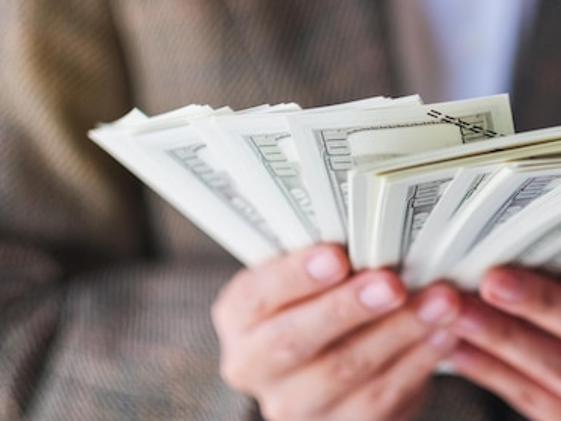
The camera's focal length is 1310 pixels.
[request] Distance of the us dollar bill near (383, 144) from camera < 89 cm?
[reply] yep
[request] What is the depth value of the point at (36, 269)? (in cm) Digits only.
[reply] 51.8
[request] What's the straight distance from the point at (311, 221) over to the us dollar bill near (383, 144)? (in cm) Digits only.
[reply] 4.8
